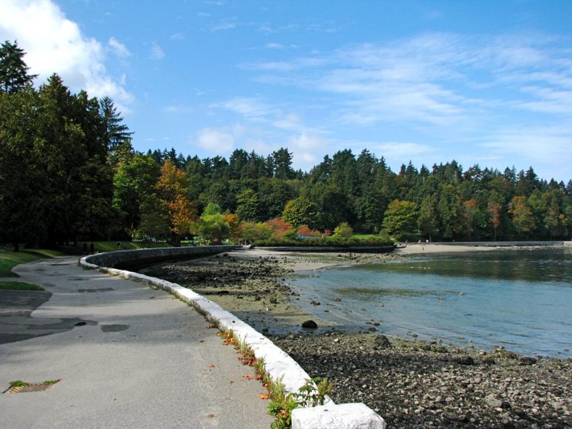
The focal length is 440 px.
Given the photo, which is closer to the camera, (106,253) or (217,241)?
(106,253)

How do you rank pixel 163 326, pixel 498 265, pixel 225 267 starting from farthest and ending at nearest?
pixel 498 265, pixel 225 267, pixel 163 326

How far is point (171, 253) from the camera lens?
1917 inches

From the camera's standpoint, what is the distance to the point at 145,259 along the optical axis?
4138cm

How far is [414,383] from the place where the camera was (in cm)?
744

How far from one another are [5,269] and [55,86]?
1179 inches

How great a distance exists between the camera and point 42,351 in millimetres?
7285

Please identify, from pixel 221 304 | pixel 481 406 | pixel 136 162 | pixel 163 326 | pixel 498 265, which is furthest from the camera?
pixel 136 162

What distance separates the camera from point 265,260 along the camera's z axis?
169 ft

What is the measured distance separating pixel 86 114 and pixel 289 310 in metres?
39.1

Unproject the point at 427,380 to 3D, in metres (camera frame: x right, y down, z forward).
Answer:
(2.52, 2.94, 7.74)

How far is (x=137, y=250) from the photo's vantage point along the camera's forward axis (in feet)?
135

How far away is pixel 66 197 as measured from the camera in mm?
38125

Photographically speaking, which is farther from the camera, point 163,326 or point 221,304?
point 221,304

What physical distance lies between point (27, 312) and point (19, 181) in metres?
29.1

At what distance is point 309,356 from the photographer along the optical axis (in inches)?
349

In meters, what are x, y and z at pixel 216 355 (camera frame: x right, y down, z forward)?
(-1.12, 2.27, 7.01)

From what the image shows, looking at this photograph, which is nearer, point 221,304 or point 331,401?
point 331,401

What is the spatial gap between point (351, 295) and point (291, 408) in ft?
63.0

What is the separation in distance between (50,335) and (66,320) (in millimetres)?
1550

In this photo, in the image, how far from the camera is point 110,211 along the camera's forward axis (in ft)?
140

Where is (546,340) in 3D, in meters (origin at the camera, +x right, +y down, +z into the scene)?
(8.09, 3.92, 13.55)

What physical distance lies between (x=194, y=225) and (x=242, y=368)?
220ft
